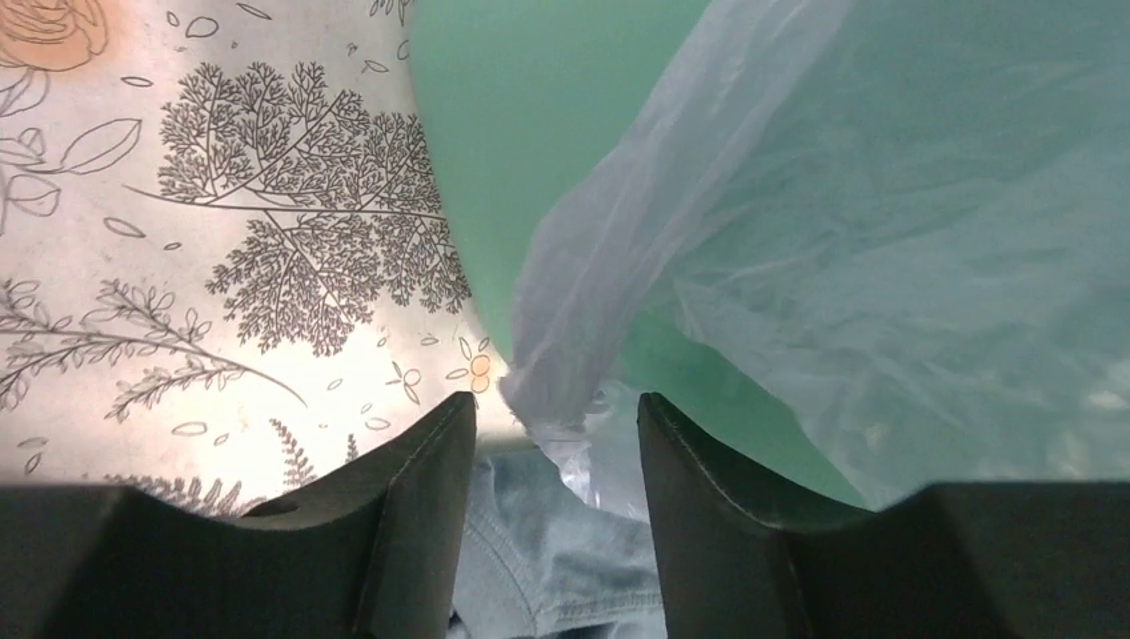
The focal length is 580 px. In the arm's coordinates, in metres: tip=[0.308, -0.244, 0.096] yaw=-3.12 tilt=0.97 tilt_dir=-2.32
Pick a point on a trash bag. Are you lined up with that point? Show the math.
Trash bag: at (813, 258)
Spot straight below the gripper: (559, 397)
Offset right in the picture ~ 0.013 m
Offset up in the picture ~ 0.040 m
Picture right, in the arm's axes = (cos(yaw), sin(yaw)) = (cos(-3.12), sin(-3.12)) = (-1.000, -0.022)
Picture up, in the arm's axes = (-sin(yaw), cos(yaw)) = (0.022, -1.000)
Move = offset right * picture right + offset up * picture up = 0.013 * (-1.000, -0.022) + 0.040 * (0.022, -1.000) = (-0.012, -0.040) m
New position = tip + move = (0.308, -0.244) + (-0.012, -0.040) = (0.296, -0.284) m
Distance to move = sqrt((-0.012)**2 + (-0.040)**2) = 0.042 m
Lined up (within 0.02 m)? 0.042 >= 0.02, so no
